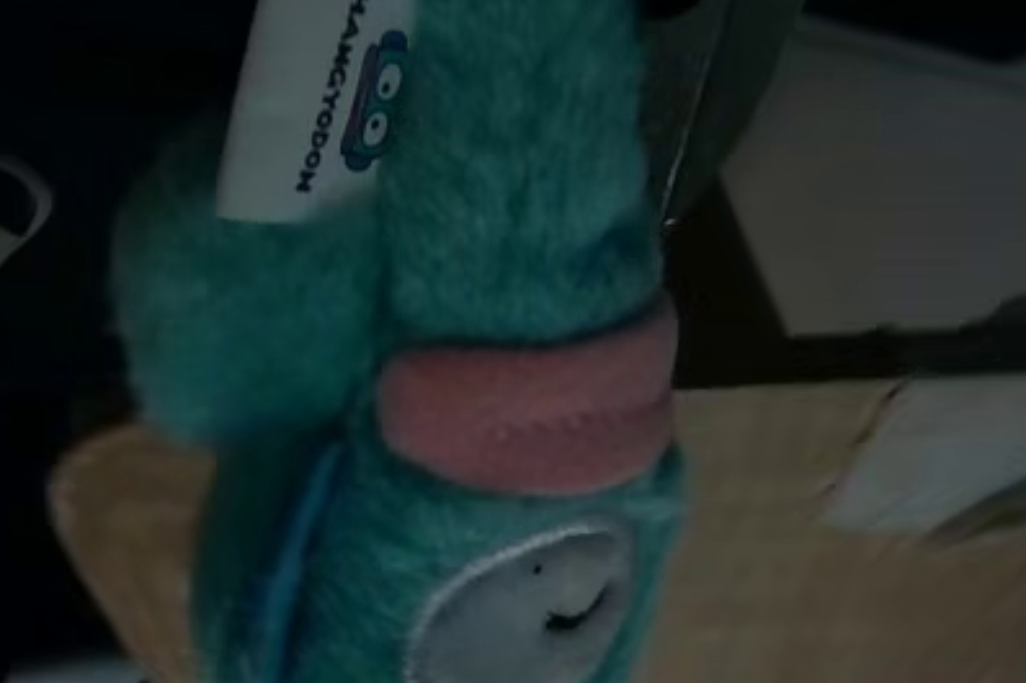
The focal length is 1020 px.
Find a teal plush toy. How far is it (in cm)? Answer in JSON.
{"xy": [418, 372], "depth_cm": 7.8}
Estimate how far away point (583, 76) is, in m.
0.07
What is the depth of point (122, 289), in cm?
8.6
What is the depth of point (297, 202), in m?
0.07
